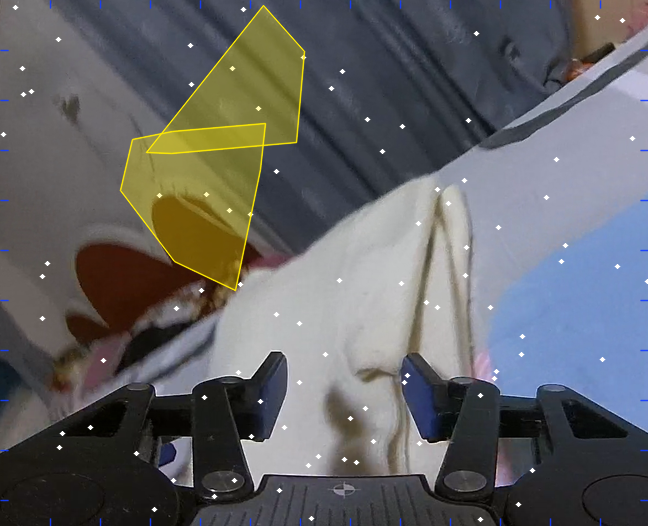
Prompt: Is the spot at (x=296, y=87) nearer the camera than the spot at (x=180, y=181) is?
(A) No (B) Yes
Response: B

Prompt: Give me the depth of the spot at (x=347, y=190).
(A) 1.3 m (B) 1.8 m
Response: A

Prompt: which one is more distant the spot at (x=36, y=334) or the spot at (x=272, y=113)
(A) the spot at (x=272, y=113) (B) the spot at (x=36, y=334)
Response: B

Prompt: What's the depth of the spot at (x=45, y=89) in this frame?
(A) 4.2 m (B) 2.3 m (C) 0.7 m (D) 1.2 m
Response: D

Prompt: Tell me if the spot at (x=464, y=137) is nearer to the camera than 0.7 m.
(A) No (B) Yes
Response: A

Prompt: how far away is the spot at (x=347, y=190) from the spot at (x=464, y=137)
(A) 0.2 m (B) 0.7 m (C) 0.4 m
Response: C

